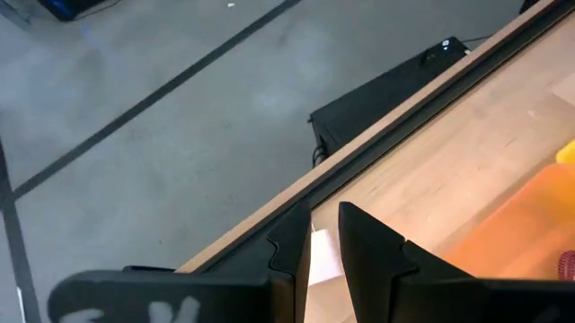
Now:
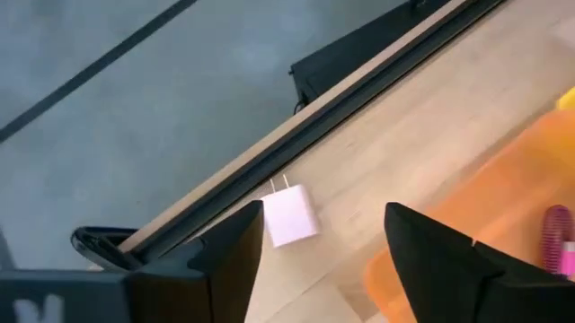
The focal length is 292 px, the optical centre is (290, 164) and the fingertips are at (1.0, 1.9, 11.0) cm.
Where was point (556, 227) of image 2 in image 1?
[572, 270]
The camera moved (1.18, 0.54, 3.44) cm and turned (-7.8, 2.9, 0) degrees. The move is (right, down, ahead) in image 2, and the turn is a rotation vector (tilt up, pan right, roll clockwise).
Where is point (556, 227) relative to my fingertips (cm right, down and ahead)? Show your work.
In image 1: (572, 270)
Lens distortion: small, but the point shifts too little to triangulate reliably
Depth by eye ≈ 22.7 cm
Right of the camera ≈ 21.0 cm
Down from the camera ≈ 5.0 cm
Offset = (right, down, depth) - fingertips = (21.0, 5.0, 22.7) - (1.0, 1.9, 11.0) = (20.0, 3.1, 11.7) cm
Would closing now pinch that exact spot? no
